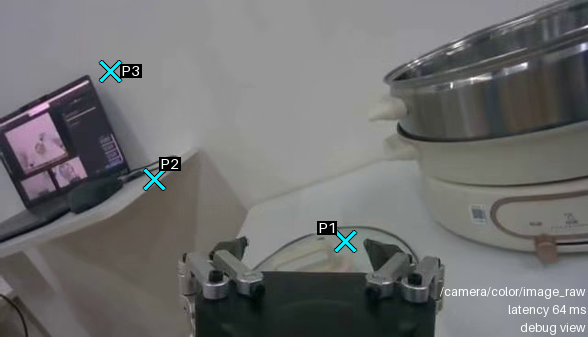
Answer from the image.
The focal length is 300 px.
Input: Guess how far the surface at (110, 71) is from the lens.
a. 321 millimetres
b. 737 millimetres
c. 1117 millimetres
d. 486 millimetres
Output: b
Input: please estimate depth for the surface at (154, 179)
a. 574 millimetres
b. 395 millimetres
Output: a
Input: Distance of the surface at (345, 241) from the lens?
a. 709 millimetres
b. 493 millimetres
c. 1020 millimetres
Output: b
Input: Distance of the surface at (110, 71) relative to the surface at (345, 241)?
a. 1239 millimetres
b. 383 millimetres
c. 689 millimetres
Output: c
